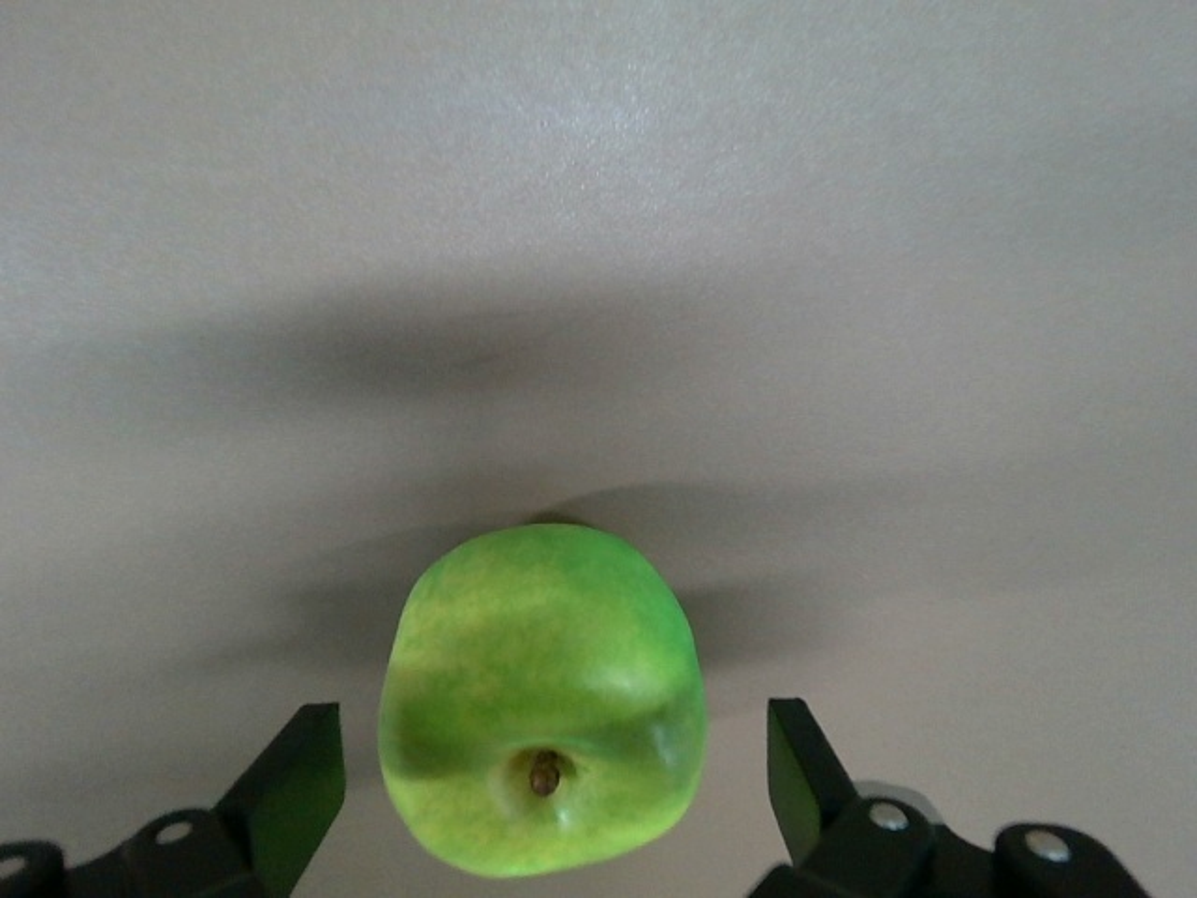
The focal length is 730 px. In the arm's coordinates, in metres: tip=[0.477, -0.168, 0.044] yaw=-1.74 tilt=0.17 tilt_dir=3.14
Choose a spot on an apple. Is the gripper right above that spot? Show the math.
Apple: pixel (543, 721)
Spot straight below the gripper: (555, 715)
Gap right in the picture ≈ -0.003 m
Gap up in the picture ≈ 0.004 m
Picture right, in the arm's axes = (cos(yaw), sin(yaw)) = (cos(-1.74), sin(-1.74)) = (-0.168, -0.986)
Picture up, in the arm's axes = (-sin(yaw), cos(yaw)) = (0.986, -0.168)
Move = gap right × picture right + gap up × picture up = -0.003 × (-0.168, -0.986) + 0.004 × (0.986, -0.168) = (0.004, 0.002) m
New position = tip + move = (0.477, -0.168) + (0.004, 0.002) = (0.481, -0.166) m
Distance to move = √(0.004² + 0.002²) = 0.004 m
Lined up (within 0.02 m)? 0.004 < 0.02, so yes
